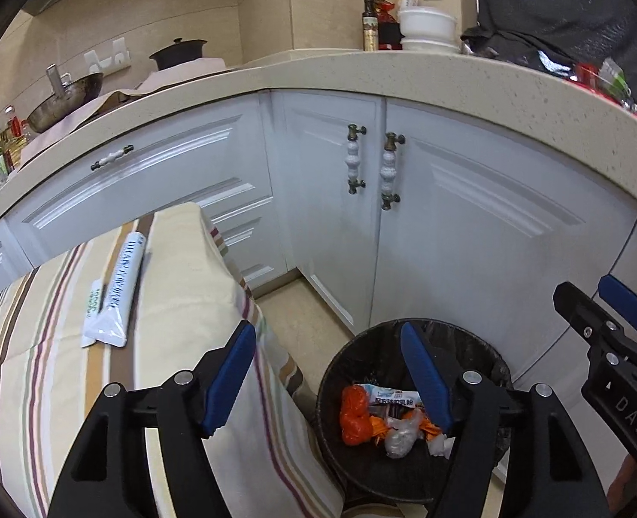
Q: Identify whichever of the surface at (346, 247) and the surface at (404, 231) lies farther from the camera.
A: The surface at (346, 247)
Q: So how far away from us is the surface at (257, 447) in this picture in inches?
A: ~5.5 inches
Q: What's the distance to the surface at (281, 164) from the camera position in inches?
A: ~27.5 inches
Q: Find the depth of the surface at (126, 205). Give it in inches.
A: ~20.4 inches
Q: Tell me how far into the scene the surface at (443, 465) sits, measured from the camera. Give it in inches.
A: ~9.9 inches
Q: Kindly provide the distance between the surface at (443, 465) and the surface at (404, 231). Give it in inches.
A: ~14.2 inches
Q: If I drew a straight line from the surface at (281, 164) to the surface at (512, 142), how long would it be in inches?
A: ~23.9 inches
Q: Compute the depth of the surface at (512, 142) in camera coordinates. Give it in inches.
A: ~7.4 inches
